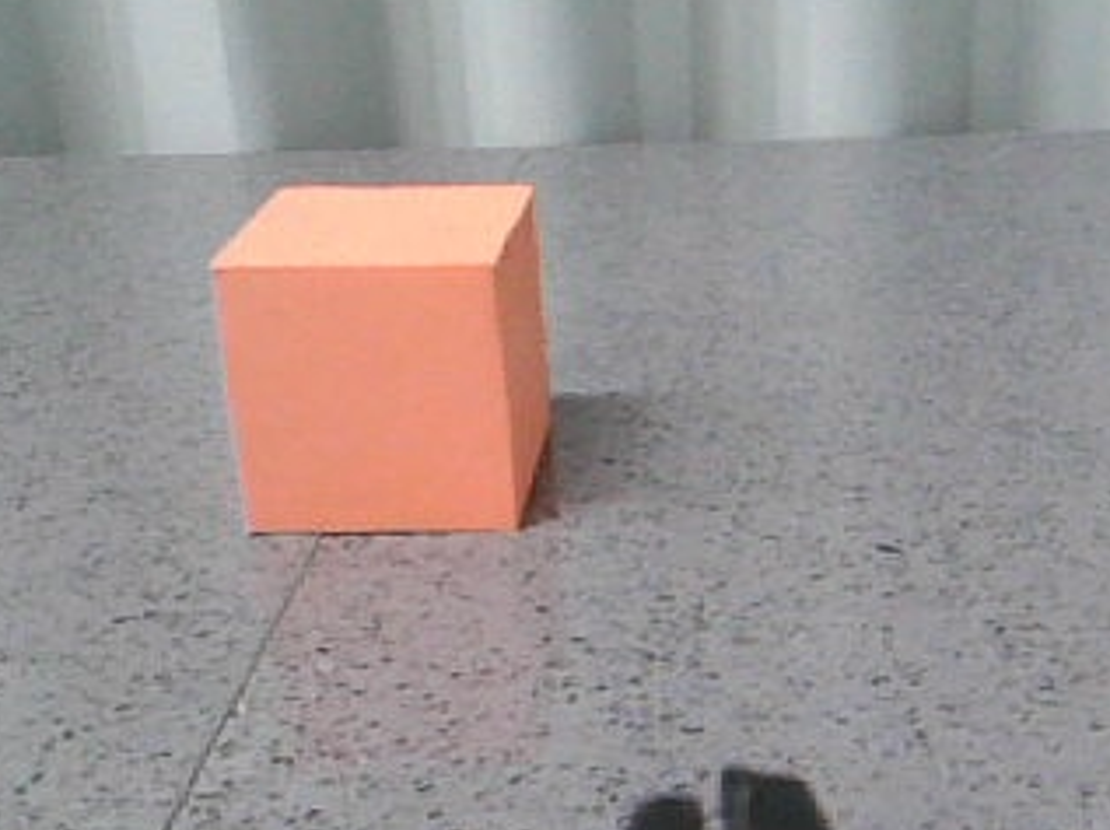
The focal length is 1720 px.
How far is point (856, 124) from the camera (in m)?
0.711
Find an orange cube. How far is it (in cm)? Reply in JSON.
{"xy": [383, 355], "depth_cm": 36.5}
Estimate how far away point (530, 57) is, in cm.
70.5
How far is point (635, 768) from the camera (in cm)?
29.3
